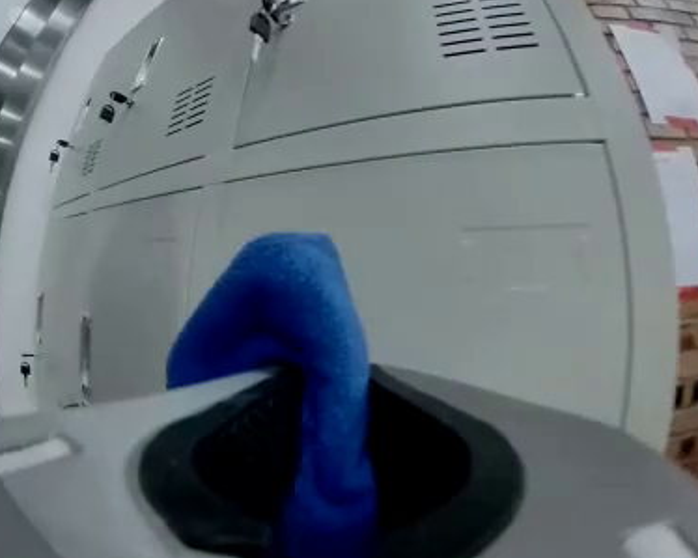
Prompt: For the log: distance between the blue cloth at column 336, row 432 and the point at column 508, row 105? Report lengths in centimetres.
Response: 18.7 centimetres

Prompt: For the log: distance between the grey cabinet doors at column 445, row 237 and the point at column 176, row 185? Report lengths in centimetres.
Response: 24.6 centimetres

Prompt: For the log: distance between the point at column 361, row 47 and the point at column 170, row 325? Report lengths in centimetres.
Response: 28.3 centimetres

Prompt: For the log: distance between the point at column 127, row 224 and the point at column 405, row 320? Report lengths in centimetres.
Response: 31.6 centimetres

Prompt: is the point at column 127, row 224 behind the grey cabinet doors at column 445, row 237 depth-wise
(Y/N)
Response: Y

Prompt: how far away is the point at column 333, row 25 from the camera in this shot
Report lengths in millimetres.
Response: 183 millimetres

